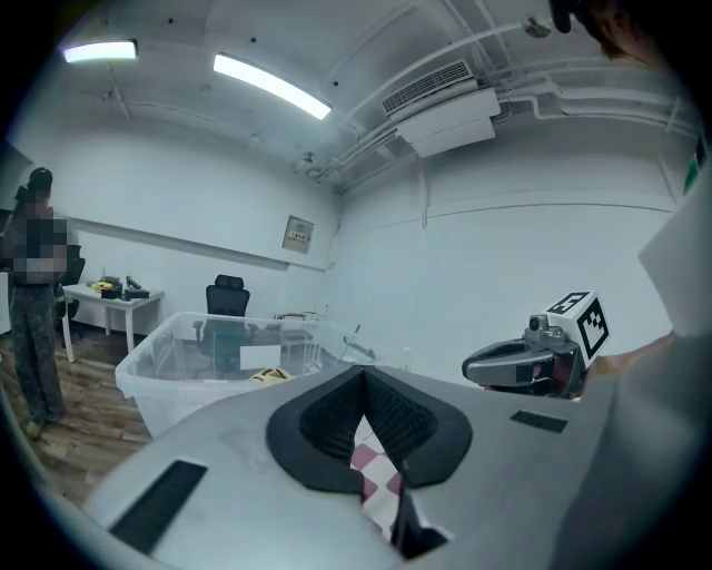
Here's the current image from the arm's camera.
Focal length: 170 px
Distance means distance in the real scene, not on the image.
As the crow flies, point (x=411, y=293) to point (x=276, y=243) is 2.12m.
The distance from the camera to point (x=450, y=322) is 1.45m.
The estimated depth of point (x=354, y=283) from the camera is 2.48m.
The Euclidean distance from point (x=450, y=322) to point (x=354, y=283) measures 1.44m.
